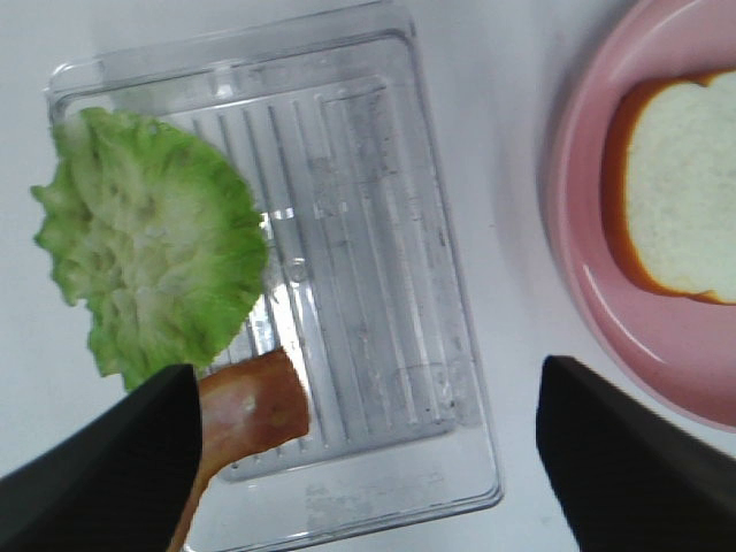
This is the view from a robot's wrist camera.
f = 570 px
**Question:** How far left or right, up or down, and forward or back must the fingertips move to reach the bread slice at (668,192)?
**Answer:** 5.2 inches to the right, 0.4 inches up, 5.3 inches forward

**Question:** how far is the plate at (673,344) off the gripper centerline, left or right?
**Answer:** 5.8 inches to the right

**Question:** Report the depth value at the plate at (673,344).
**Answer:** 10.6 inches

